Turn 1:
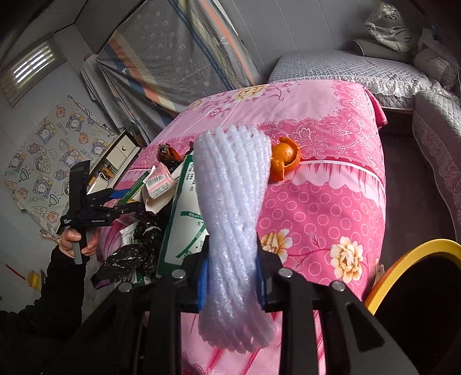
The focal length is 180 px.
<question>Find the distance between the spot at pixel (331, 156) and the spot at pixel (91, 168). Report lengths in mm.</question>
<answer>2589 millimeters</answer>
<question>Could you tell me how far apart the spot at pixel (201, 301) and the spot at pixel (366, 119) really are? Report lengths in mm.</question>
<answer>416 millimeters</answer>
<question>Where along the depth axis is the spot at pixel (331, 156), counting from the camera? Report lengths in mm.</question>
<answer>233 millimeters</answer>
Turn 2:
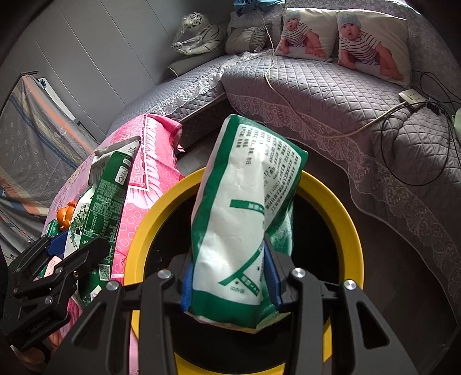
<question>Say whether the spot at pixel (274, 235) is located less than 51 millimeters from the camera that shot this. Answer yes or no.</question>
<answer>no</answer>
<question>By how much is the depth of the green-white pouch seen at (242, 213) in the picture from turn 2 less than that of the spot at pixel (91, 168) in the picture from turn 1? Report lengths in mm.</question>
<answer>1721 millimeters</answer>
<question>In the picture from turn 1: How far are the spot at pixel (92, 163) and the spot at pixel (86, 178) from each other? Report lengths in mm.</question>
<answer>2343 millimeters</answer>
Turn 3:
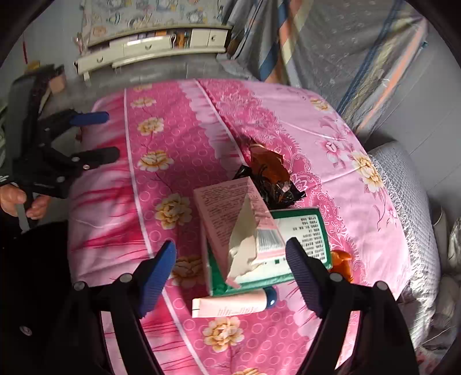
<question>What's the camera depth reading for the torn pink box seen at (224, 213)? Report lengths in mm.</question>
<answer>163 millimeters</answer>
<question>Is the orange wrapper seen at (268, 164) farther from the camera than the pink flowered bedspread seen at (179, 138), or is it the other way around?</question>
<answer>the pink flowered bedspread</answer>
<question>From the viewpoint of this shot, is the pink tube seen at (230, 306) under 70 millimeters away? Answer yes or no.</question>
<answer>no</answer>
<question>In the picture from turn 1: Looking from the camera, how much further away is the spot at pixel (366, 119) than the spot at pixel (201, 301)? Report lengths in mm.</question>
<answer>198 millimeters</answer>
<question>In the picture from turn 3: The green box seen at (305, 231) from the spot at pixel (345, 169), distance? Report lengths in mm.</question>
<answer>257 millimeters</answer>
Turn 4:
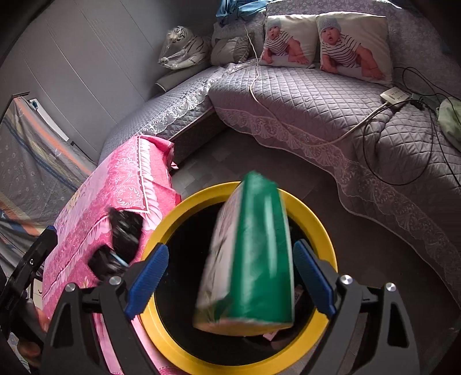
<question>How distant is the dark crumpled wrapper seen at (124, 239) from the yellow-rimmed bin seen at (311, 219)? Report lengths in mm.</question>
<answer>312 millimeters</answer>
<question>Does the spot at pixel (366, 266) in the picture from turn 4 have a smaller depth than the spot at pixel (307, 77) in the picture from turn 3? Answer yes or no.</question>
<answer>yes</answer>
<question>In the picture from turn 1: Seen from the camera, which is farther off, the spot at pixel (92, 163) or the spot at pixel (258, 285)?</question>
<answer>the spot at pixel (92, 163)</answer>
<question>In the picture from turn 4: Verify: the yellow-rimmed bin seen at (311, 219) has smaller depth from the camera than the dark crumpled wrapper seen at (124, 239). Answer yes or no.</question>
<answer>yes</answer>
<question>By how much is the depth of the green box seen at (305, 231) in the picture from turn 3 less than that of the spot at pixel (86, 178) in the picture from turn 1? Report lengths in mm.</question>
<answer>50 millimeters</answer>
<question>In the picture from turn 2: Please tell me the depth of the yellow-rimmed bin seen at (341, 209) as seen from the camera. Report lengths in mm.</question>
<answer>141 millimeters</answer>
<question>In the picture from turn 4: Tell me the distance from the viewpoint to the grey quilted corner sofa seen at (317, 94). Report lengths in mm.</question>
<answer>483 millimeters</answer>
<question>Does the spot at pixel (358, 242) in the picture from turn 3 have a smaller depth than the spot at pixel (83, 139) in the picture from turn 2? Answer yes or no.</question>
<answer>yes</answer>
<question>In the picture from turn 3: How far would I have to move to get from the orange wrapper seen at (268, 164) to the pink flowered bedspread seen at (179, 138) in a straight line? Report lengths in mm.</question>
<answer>164 millimeters</answer>
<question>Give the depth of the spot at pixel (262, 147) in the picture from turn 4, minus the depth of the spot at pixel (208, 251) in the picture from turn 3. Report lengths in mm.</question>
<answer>888 millimeters</answer>
